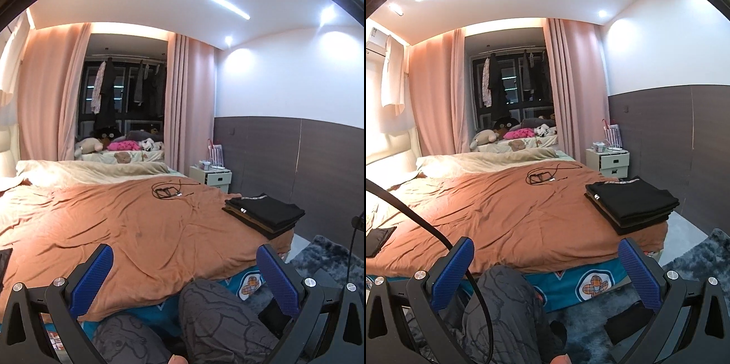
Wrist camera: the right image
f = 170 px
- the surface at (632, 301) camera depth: 65.1cm
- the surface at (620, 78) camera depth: 167.6cm
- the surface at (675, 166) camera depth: 131.4cm
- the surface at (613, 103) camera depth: 192.9cm
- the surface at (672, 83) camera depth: 109.6cm
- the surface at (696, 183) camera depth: 111.3cm
